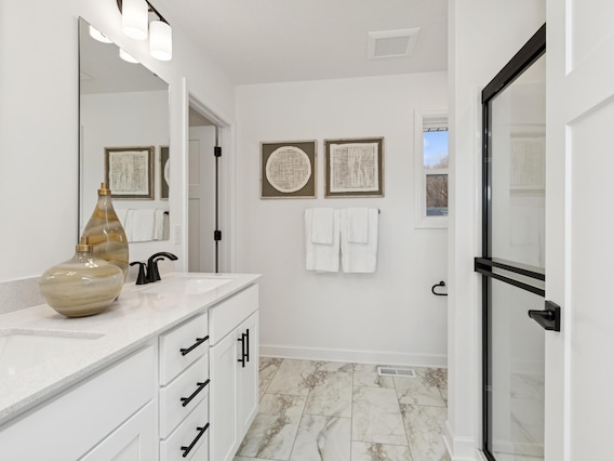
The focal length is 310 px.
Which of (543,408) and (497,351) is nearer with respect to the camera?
(543,408)

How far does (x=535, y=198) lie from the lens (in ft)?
3.64

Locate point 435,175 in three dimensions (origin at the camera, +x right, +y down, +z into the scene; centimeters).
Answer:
(110, -47, 265)

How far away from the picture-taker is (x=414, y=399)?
2.10 meters

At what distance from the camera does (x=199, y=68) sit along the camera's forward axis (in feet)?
7.33

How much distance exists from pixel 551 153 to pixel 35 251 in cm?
166

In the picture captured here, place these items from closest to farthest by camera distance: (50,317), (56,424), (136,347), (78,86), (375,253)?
1. (56,424)
2. (136,347)
3. (50,317)
4. (78,86)
5. (375,253)

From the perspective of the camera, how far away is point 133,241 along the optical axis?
1.63m

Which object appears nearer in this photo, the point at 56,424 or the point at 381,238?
the point at 56,424

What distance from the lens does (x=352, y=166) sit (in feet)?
8.90

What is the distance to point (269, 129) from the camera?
286 centimetres

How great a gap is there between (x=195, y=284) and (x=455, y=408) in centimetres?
147

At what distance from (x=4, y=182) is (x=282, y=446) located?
5.49ft

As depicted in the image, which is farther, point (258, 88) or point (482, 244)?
point (258, 88)

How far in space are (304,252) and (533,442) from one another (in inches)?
78.0

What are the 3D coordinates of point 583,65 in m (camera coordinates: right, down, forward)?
(0.58, -0.35, 0.64)

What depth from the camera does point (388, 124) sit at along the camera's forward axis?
267 centimetres

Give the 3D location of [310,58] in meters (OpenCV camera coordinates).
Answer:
(0.03, -1.34, 2.44)

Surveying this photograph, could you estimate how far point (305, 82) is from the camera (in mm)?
2801

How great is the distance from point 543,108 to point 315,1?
55.5 inches

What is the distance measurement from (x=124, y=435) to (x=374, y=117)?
2641 millimetres

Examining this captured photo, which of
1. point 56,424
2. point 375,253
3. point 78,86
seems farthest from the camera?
point 375,253

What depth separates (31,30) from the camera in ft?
3.68
